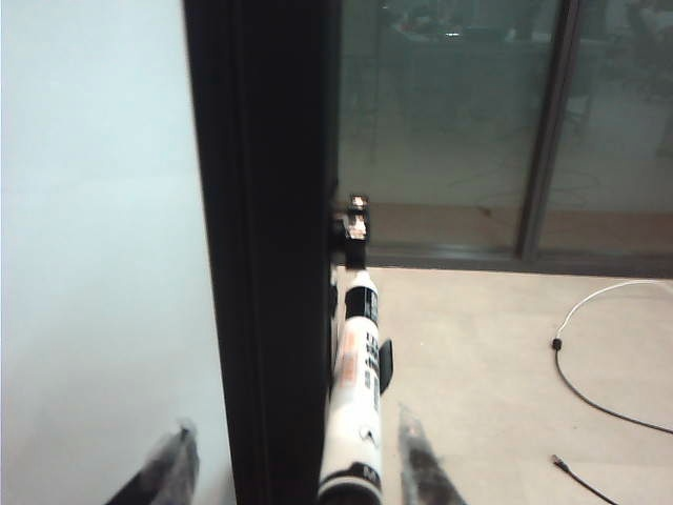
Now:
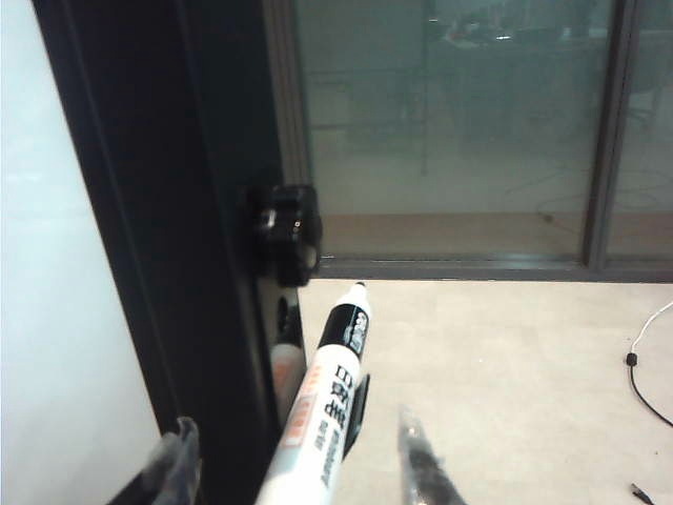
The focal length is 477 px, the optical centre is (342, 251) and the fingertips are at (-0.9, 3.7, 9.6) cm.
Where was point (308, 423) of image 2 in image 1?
[356, 371]
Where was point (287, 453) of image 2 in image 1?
[346, 391]
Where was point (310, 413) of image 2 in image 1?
[356, 365]
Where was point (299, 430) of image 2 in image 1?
[351, 376]
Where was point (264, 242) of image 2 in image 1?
[341, 239]
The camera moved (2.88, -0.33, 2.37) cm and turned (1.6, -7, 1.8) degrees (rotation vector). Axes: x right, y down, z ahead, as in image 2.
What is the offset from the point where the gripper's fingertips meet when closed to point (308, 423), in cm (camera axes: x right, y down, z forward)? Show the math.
Match in image 1: (356, 371)
Lens distortion: small
Without the rotation = (356, 371) rotated by (-1.6, 7, -1.8) degrees = (419, 385)
Parallax in x = 419 − 308 = 111 px
Pixels from centre = 419 − 342 = 77 px
Depth = (focal length × move right − pixels from centre × move ahead) / parallax = (477 × 2.88 − 77 × 2.37) / 111 = (1373.76 − 182.49) / 111 = 1191.27 / 111 = 10.7 cm
Right of the camera = (x − centre x) × depth / focal length = (308 − 342) × 10.7 / 477 = -0.8 cm
Down from the camera = (y − centre y) × depth / focal length = (423 − 251) × 10.7 / 477 = 3.9 cm
Offset = (right, down, depth) − fingertips = (-0.8, 3.9, 10.7) − (-0.9, 3.7, 9.6) = (0.1, 0.2, 1.1) cm
Between the fingers? maybe
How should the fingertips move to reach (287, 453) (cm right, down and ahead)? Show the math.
Match in image 1: (346, 391)
Lens distortion: small
Without the rotation = (346, 391) rotated by (-1.6, 7, -1.8) degrees = (410, 406)
Parallax in x = 410 − 287 = 123 px
Pixels from centre = 410 − 342 = 68 px
Depth = (focal length × move right − pixels from centre × move ahead) / parallax = (477 × 2.88 − 68 × 2.37) / 123 = (1373.76 − 161.16) / 123 = 1212.6 / 123 = 9.9 cm
Right of the camera = (x − centre x) × depth / focal length = (287 − 342) × 9.9 / 477 = -1.1 cm
Down from the camera = (y − centre y) × depth / focal length = (453 − 251) × 9.9 / 477 = 4.2 cm
Offset = (right, down, depth) − fingertips = (-1.1, 4.2, 9.9) − (-0.9, 3.7, 9.6) = (-0.2, 0.5, 0.3) cm
Between the fingers? yes
